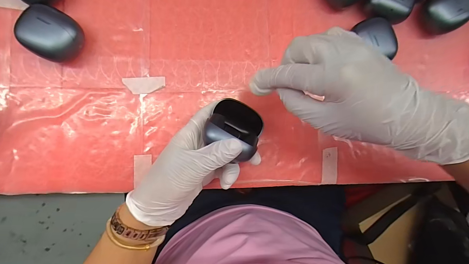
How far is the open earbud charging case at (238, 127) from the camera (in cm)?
23.5
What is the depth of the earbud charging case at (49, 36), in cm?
23.4
